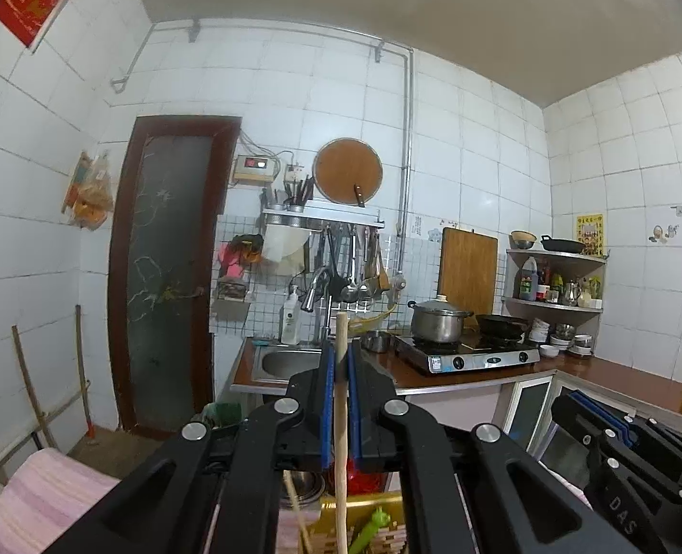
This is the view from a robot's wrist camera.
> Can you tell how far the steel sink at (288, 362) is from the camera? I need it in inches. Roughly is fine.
45
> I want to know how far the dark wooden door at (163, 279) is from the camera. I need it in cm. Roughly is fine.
134
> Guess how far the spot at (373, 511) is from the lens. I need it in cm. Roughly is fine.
24
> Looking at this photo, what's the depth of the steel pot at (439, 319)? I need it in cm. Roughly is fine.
121
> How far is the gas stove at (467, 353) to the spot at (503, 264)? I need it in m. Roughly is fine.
0.89
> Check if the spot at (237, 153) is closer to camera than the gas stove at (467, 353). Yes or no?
no
